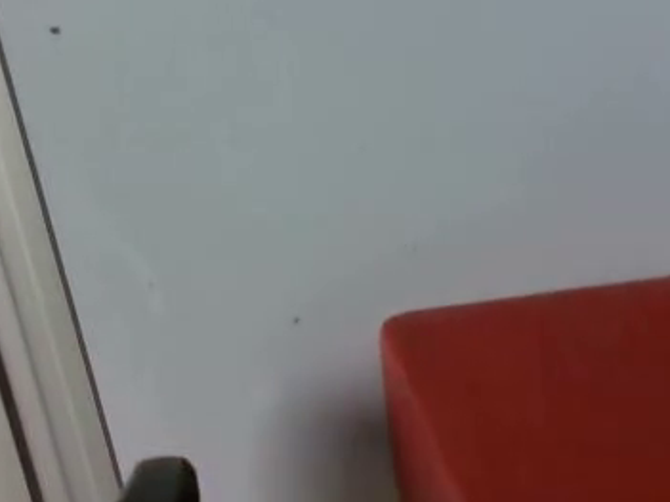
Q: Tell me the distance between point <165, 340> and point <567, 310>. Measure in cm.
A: 5.2
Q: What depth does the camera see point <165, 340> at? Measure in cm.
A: 15.5
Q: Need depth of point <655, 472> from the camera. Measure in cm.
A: 10.9
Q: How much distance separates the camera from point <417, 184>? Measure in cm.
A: 15.5
